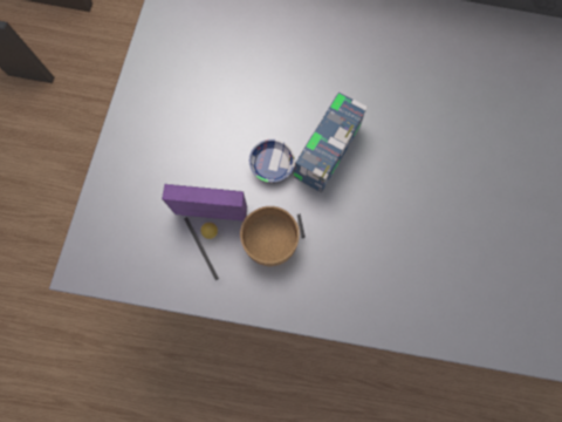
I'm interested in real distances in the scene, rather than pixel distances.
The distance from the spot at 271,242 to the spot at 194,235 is 19.1 centimeters.
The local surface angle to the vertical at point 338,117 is 90 degrees.
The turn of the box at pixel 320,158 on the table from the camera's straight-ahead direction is 31 degrees.
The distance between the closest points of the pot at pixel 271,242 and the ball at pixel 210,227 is 6.2 centimeters.
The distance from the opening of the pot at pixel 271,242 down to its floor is 6.0 centimeters.
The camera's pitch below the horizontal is 74 degrees.
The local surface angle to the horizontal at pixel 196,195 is 1 degree.
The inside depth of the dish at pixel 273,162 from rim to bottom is 2.4 centimeters.
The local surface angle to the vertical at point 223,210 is 1 degree.
